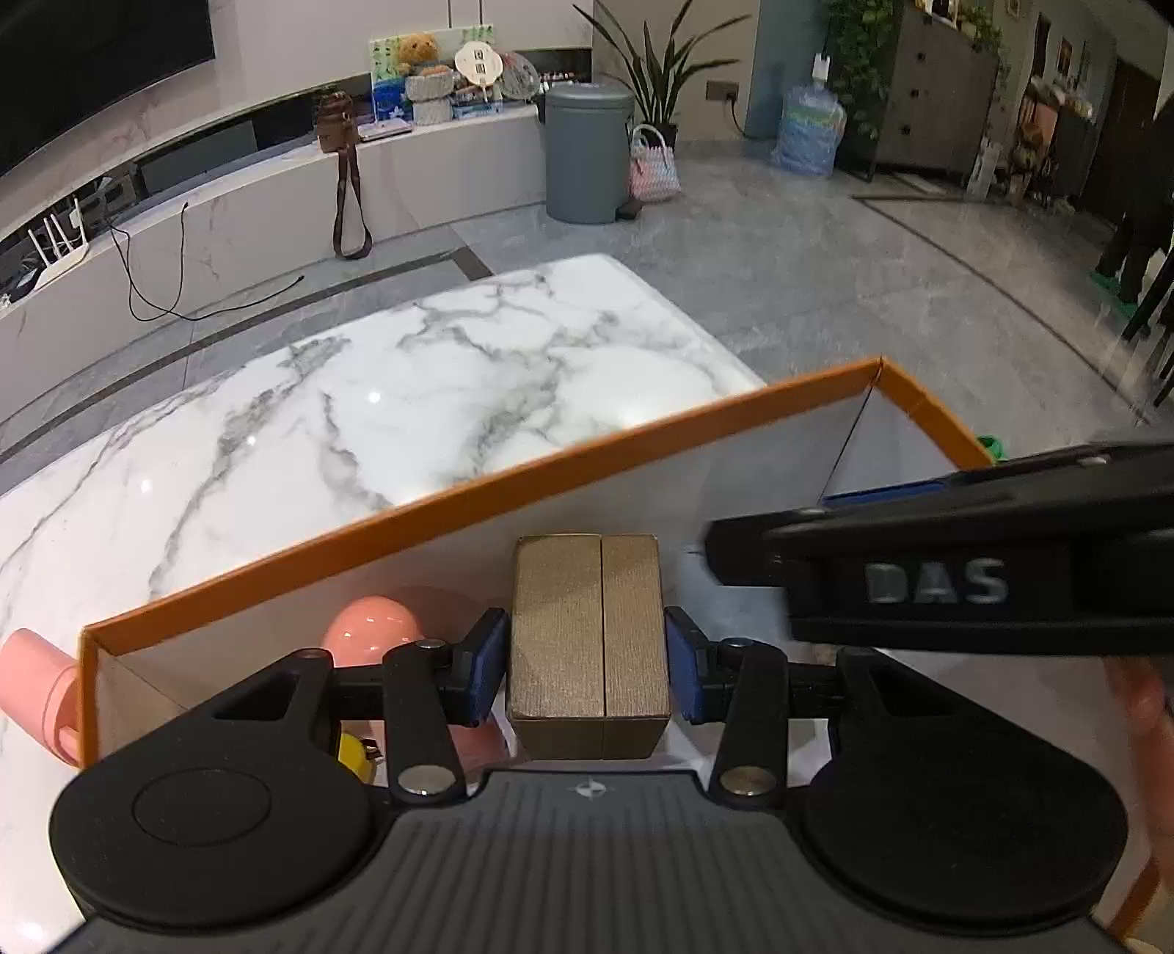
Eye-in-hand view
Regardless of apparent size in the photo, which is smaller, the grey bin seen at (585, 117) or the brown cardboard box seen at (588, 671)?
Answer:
brown cardboard box
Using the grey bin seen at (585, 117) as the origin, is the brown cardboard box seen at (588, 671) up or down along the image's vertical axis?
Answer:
down
